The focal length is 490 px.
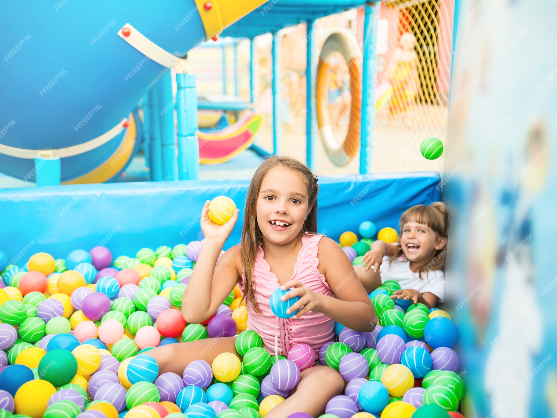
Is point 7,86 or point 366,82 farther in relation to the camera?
point 366,82

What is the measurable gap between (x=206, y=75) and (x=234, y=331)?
11.1 m

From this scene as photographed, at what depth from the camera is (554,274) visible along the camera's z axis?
738mm

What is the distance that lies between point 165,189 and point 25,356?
3.30 feet

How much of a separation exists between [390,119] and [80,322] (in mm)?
4515

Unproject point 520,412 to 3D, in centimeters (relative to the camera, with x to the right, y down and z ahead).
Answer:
(41, 34, 82)

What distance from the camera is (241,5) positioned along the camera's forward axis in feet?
8.00

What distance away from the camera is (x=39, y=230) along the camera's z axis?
7.03ft

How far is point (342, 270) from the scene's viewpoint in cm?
143

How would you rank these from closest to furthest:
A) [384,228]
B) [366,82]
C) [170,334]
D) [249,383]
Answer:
1. [249,383]
2. [170,334]
3. [384,228]
4. [366,82]

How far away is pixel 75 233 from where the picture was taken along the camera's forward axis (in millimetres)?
2191

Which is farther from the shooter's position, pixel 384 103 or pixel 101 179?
pixel 384 103

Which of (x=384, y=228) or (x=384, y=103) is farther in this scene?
(x=384, y=103)

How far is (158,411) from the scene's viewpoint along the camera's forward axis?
114cm

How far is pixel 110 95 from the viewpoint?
248cm

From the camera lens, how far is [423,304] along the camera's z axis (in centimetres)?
182

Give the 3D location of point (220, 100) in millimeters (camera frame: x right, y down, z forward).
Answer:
(-816, -1521, 6852)

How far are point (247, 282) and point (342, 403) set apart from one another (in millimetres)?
442

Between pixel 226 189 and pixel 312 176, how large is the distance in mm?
895

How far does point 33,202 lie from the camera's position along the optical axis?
2102 mm

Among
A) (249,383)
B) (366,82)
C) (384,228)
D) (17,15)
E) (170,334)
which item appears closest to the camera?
(249,383)

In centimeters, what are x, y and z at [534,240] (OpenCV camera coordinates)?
(41, 5, 79)

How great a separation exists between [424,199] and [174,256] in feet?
4.37
